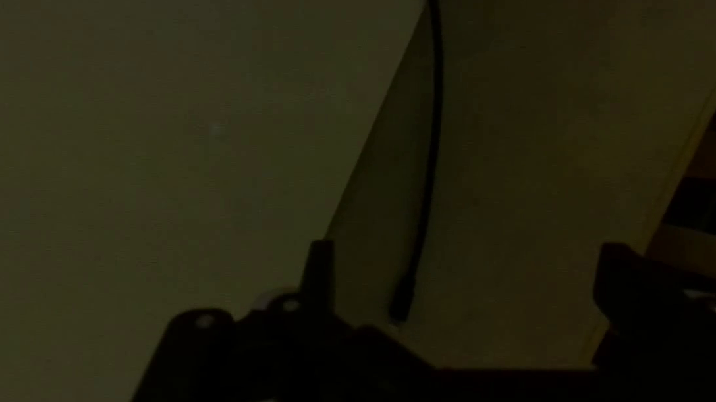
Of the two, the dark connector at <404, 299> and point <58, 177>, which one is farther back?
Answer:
The dark connector at <404, 299>
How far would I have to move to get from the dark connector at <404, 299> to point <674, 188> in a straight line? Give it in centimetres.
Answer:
Roughly 15 centimetres
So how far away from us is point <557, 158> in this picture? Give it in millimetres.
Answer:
Roughly 229 millimetres
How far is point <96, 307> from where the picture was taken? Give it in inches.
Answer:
Roughly 8 inches
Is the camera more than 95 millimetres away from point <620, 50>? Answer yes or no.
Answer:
Yes
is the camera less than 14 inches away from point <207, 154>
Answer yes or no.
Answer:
Yes
